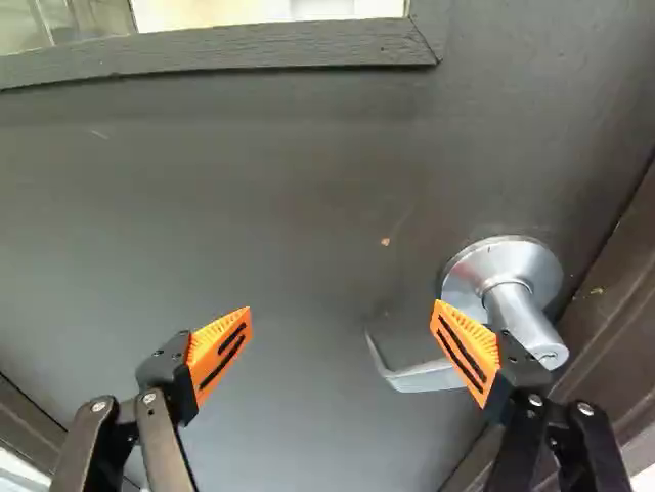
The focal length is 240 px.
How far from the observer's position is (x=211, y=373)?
0.450 ft

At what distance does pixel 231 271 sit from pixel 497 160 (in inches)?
8.79

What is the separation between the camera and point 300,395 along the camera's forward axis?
315mm

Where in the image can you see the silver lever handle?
(419, 377)

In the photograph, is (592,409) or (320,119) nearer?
(592,409)

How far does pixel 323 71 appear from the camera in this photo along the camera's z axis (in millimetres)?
139

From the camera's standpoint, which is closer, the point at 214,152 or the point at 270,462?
the point at 214,152

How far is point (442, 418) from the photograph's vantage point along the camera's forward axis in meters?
0.30

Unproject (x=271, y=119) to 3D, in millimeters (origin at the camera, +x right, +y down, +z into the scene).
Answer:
(-41, -87, 156)

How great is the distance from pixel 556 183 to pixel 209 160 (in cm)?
23.3

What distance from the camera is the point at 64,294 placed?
11.12 inches

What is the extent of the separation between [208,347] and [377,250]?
0.13 m

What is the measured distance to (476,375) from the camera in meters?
0.13

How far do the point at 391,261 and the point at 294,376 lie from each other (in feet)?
0.65

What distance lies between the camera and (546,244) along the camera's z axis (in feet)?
0.56

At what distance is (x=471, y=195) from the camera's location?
16.3 centimetres

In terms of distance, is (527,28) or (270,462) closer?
(527,28)

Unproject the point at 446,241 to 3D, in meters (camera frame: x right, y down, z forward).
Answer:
(0.083, -0.011, 0.182)
